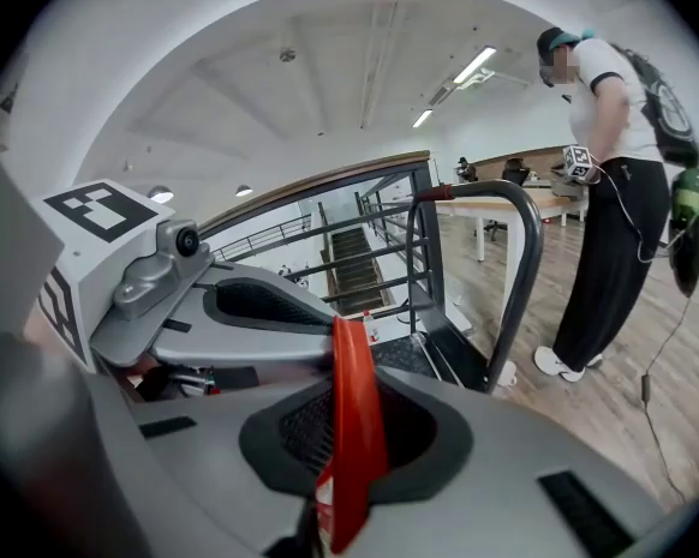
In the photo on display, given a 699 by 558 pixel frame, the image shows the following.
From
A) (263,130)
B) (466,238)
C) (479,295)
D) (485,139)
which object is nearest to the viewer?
(479,295)

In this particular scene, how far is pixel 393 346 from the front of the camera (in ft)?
2.879

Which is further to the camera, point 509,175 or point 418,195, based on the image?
point 509,175

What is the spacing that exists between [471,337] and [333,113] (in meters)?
6.043

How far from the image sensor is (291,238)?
2.866ft

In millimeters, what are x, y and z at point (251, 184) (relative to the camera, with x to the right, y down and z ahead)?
(-3576, -3422, 5699)

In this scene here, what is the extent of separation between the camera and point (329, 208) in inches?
283.33

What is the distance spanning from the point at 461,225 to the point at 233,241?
809.8 cm

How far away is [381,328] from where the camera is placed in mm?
1097

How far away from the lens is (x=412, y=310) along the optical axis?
787 mm

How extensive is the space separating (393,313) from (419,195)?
67.7 cm

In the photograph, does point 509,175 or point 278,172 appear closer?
point 509,175

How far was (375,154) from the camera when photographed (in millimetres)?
5372

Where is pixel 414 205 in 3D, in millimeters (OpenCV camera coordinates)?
(232, -263, 595)

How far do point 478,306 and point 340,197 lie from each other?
701.4cm

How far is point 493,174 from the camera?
3.536m

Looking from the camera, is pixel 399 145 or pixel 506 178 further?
pixel 399 145

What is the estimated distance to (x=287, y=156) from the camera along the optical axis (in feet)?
17.441

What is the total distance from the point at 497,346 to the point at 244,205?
1.055 meters

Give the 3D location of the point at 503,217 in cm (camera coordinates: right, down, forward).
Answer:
(58.5, -23.5, 53.4)

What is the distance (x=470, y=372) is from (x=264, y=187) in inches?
289.53

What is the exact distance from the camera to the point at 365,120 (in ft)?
14.155

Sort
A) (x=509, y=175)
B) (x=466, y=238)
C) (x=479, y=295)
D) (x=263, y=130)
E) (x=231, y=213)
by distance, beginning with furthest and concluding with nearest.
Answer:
1. (x=263, y=130)
2. (x=466, y=238)
3. (x=509, y=175)
4. (x=479, y=295)
5. (x=231, y=213)
